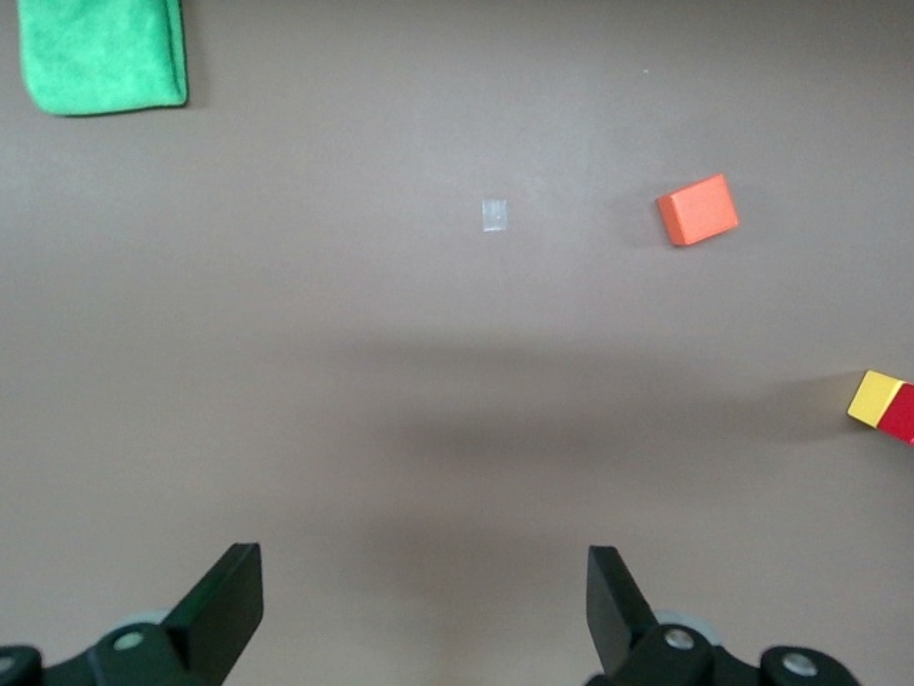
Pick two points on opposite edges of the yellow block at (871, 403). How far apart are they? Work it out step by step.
Physical size ~ 5.1 cm
Edge pixels: (863, 422), (886, 374)
Size in pixels = sqrt((886 - 863)**2 + (422 - 374)**2) = 53 px
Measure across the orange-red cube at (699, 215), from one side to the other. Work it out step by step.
Physical size ~ 4.9 cm
Edge pixels: (689, 186), (708, 237)
Size in pixels = sqrt((708 - 689)**2 + (237 - 186)**2) = 54 px
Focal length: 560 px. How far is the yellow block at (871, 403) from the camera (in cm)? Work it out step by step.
Depth = focal length * physical size / size in pixels = 560 * 5.1 / 53 = 53.9 cm
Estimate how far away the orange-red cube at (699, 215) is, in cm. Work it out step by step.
Depth = focal length * physical size / size in pixels = 560 * 4.9 / 54 = 50.8 cm
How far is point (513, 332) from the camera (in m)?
0.583
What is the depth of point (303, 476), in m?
0.632
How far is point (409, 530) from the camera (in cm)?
63.3
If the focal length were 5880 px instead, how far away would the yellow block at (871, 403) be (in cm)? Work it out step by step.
Depth = focal length * physical size / size in pixels = 5880 * 5.1 / 53 = 565.8 cm
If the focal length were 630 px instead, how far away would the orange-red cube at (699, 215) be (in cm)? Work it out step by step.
Depth = focal length * physical size / size in pixels = 630 * 4.9 / 54 = 57.2 cm
